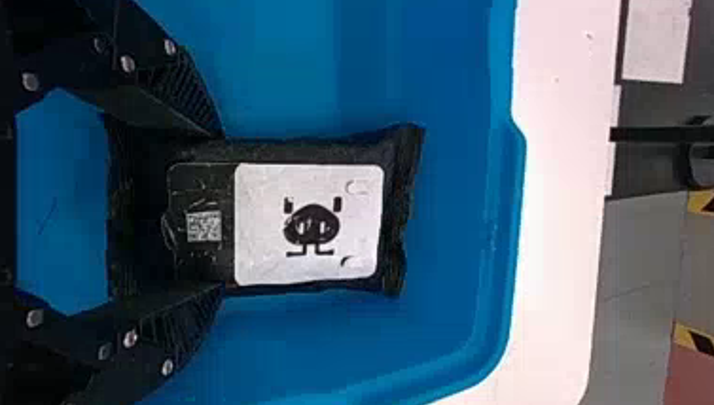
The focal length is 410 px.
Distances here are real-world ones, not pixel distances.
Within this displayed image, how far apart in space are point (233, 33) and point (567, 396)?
377mm

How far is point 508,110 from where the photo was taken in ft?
0.61

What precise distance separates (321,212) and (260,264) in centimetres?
3.4

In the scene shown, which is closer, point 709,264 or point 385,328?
point 385,328

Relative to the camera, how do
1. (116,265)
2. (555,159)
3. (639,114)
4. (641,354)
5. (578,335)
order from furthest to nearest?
(641,354)
(639,114)
(578,335)
(555,159)
(116,265)

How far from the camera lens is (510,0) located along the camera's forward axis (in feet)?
0.58

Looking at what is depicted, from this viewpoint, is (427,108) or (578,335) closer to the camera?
(427,108)

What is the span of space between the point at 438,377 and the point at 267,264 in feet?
0.31

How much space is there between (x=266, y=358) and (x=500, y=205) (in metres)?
0.13

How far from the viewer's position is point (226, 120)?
0.20 m

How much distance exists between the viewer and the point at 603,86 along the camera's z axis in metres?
0.32

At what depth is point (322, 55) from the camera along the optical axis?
21.2 cm

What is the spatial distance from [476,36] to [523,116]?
0.12 m

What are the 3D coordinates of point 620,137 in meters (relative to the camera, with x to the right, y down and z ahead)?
(0.858, -0.213, 1.324)

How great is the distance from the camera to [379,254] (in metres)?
0.20

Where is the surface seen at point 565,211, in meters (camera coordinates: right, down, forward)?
(0.161, 0.007, 0.315)

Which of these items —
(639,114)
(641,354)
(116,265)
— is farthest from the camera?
(641,354)

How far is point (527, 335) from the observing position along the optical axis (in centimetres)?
31.5

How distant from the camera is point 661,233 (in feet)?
5.59

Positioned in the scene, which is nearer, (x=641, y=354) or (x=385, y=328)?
(x=385, y=328)

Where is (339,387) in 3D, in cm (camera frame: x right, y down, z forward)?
(-0.7, 7.6, 16.9)

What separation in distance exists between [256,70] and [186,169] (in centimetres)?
6.7

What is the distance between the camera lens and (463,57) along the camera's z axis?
18.9 centimetres
